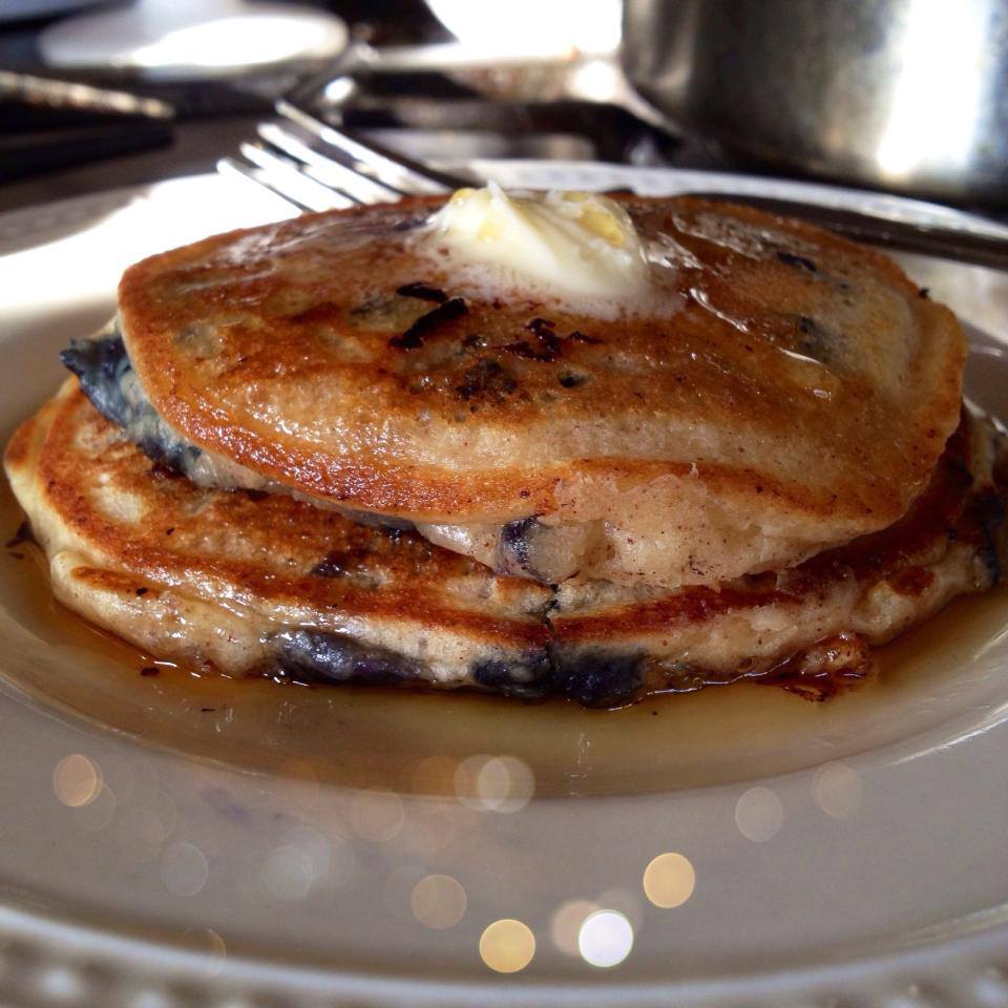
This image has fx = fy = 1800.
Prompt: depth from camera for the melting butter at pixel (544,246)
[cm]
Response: 22 centimetres

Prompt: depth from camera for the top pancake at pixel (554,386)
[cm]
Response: 21 centimetres

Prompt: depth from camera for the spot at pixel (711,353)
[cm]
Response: 21 centimetres

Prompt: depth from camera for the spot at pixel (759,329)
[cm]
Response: 22 centimetres

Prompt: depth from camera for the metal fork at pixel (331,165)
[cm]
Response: 31 centimetres

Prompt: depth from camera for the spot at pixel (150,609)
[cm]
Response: 21 centimetres

